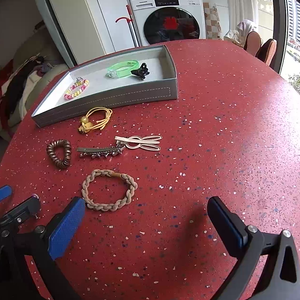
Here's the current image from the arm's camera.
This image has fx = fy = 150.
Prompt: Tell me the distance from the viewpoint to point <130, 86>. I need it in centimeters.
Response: 18.7cm

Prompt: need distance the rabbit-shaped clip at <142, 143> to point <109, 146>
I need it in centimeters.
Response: 4.4cm

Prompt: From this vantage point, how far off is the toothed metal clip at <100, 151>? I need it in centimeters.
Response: 16.6cm

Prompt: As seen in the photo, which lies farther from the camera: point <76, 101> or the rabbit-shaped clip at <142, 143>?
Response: Point <76, 101>

